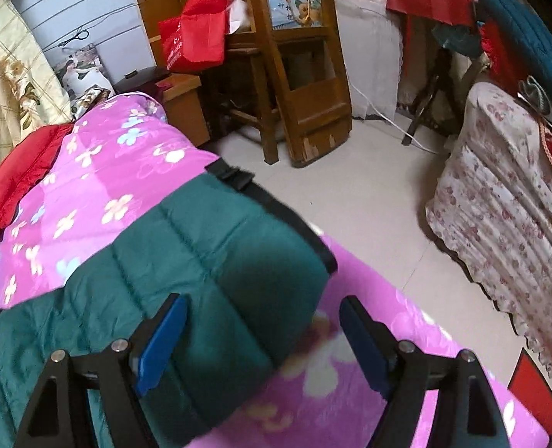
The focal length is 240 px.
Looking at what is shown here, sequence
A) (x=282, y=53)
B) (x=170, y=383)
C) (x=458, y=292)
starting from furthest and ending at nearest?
1. (x=282, y=53)
2. (x=458, y=292)
3. (x=170, y=383)

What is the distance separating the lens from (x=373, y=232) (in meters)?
0.708

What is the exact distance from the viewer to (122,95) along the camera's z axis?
39.3cm

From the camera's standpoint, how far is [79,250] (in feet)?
0.532

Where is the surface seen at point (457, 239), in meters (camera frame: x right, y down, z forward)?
(0.521, 0.036, 0.529)

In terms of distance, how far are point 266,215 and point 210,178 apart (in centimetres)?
4.9

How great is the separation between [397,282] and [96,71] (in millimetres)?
1249

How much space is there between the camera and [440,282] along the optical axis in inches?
22.56

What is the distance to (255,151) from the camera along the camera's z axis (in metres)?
0.995

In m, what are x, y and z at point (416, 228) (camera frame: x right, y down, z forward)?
(0.476, 0.011, 0.694)

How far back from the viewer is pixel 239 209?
0.419 ft

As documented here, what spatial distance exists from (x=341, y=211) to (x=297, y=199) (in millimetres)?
156

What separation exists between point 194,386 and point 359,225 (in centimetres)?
71.5

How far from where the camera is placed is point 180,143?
0.253 m

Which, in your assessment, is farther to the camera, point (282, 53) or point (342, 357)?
point (282, 53)

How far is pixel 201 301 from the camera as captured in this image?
4.18 inches

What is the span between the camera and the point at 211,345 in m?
0.095

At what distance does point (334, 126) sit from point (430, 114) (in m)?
0.724

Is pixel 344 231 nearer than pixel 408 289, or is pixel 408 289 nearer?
pixel 408 289

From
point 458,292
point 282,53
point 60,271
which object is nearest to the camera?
point 60,271

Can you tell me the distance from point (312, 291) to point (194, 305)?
5.8cm

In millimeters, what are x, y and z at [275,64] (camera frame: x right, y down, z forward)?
(6, -477, 590)

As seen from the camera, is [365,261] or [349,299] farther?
[365,261]
